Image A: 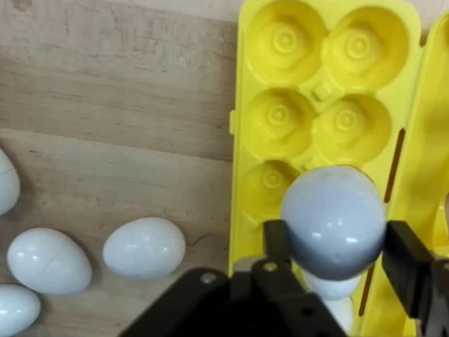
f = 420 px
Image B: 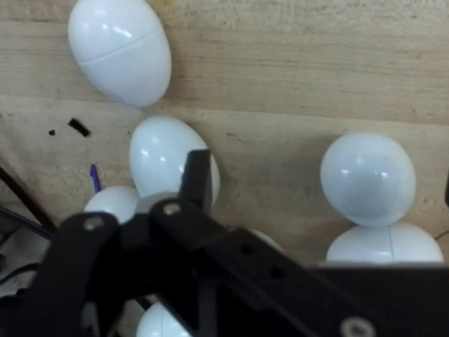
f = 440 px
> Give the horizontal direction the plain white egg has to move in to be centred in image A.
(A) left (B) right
B
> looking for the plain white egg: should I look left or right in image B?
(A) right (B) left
A
